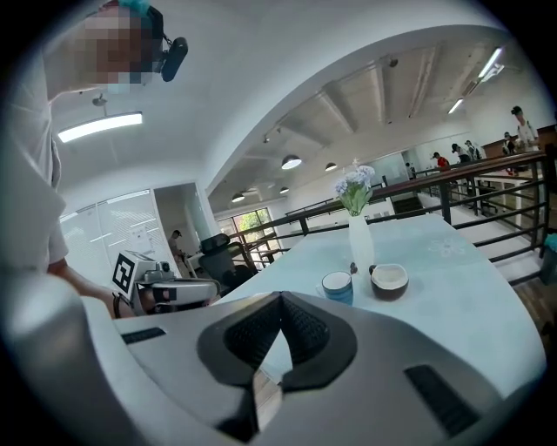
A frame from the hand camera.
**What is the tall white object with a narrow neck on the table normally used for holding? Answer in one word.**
Flowers

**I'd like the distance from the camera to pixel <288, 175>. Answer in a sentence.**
The depth of pixel <288, 175> is 21.9 feet.

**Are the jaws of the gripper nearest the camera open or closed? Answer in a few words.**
Closed at the tips

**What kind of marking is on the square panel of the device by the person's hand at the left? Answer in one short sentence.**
It has a blocky black-and-white square marker, like a printed tracking code.

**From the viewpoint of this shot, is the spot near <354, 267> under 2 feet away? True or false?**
True.

